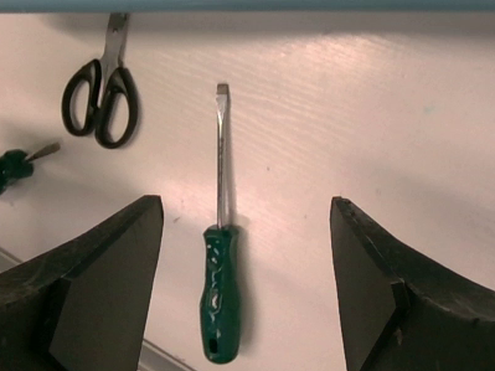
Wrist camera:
Someone faces the lens and wants the scissors at (107, 73). Starting from the green handle at (220, 304), which way should they reach, their right or left?
Options: left | right
Answer: right
In a Ken Burns effect going from the green handle at (220, 304) to the scissors at (107, 73), does the view drift right or left?
Options: left | right
Answer: left
Scanning the photo from top to bottom, which of the scissors at (107, 73) or the green handle at (220, 304) would you reach last?
Options: the scissors | the green handle
Answer: the green handle
Printing this photo line by line beginning at the top, would the green handle at (220, 304) start printing earlier than the scissors at (107, 73)?
Options: no | yes
Answer: no
